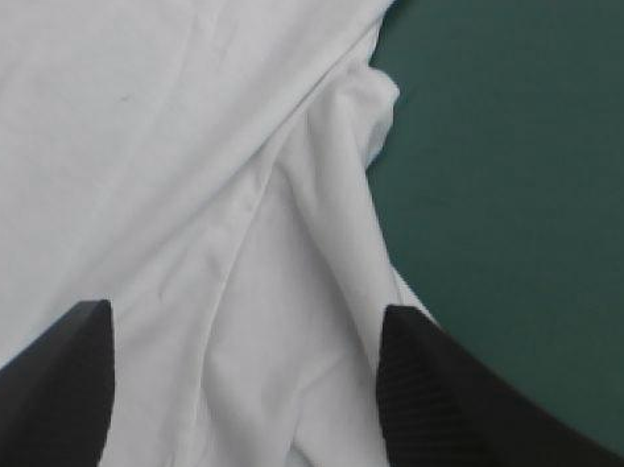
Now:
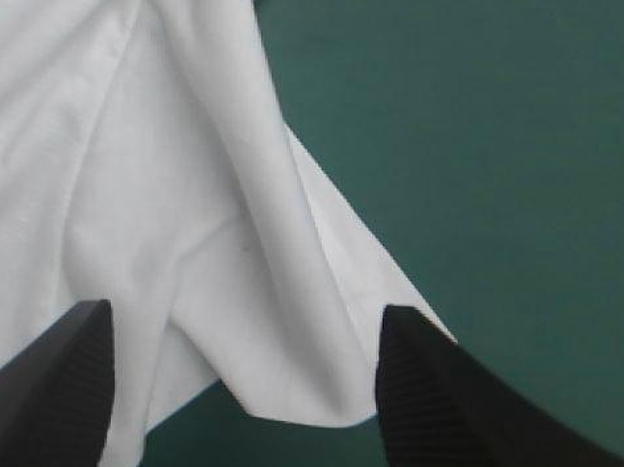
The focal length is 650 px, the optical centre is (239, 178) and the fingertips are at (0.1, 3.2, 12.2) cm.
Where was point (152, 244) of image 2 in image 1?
[279, 374]
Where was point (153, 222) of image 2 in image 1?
[280, 354]
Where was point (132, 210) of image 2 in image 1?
[262, 342]
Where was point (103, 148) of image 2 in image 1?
[239, 287]
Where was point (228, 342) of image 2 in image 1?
out of view
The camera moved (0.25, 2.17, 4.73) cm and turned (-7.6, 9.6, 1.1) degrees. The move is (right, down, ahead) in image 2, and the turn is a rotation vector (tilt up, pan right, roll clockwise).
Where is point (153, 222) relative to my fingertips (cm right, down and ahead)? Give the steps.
Match in image 1: (280, 354)
Lens distortion: small
With the camera's turn undone = (280, 354) rotated by (7.6, -9.6, -1.1) degrees = (173, 265)
Parallax in y = 265 − 222 = 43 px
Pixels from centre = 265 − 178 = 87 px
Depth = (focal length × move down − pixels from centre × move ahead) ÷ parallax = (650 × 2.17 − 87 × 4.73) ÷ 43 = (1410.5 − 411.51) ÷ 43 = 998.99 ÷ 43 = 23.2 cm
Right of the camera = (x − centre x) × depth ÷ focal length = (153 − 239) × 23.2 ÷ 650 = -3.1 cm
Down from the camera = (y − centre y) × depth ÷ focal length = (222 − 178) × 23.2 ÷ 650 = 1.6 cm
From the fingertips = (right, down, depth) − fingertips = (-3.1, 1.6, 23.2) − (0.1, 3.2, 12.2) = (-3.2, -1.6, 11.0) cm
Between the fingers? no
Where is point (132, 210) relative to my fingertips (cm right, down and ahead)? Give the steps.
Match in image 1: (262, 342)
Lens distortion: small
With the camera's turn undone = (262, 342) rotated by (7.6, -9.6, -1.1) degrees = (155, 254)
Parallax in y = 254 − 210 = 44 px
Pixels from centre = 254 − 178 = 76 px
Depth = (focal length × move down − pixels from centre × move ahead) ÷ parallax = (650 × 2.17 − 76 × 4.73) ÷ 44 = (1410.5 − 359.48) ÷ 44 = 1051.02 ÷ 44 = 23.9 cm
Right of the camera = (x − centre x) × depth ÷ focal length = (132 − 239) × 23.9 ÷ 650 = -3.9 cm
Down from the camera = (y − centre y) × depth ÷ focal length = (210 − 178) × 23.9 ÷ 650 = 1.2 cm
From the fingertips = (right, down, depth) − fingertips = (-3.9, 1.2, 23.9) − (0.1, 3.2, 12.2) = (-4.0, -2.0, 11.7) cm
Between the fingers? no
